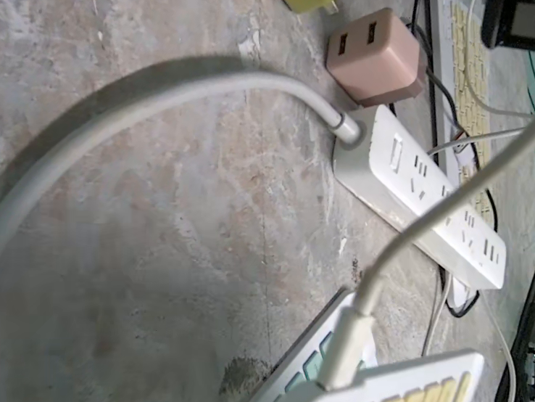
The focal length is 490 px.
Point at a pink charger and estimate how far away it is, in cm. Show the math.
Location: (374, 59)
Endpoints: (334, 77), (419, 44)
Apparent size = √((419 − 334)² + (77 − 44)²) = 91 px
Real size ≈ 4.8 cm
Distance = focal length × real size / apparent size = 490 × 4.8 / 91 = 25.8 cm
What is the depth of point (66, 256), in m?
0.16
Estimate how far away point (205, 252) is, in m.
0.20
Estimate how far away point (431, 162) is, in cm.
31.5
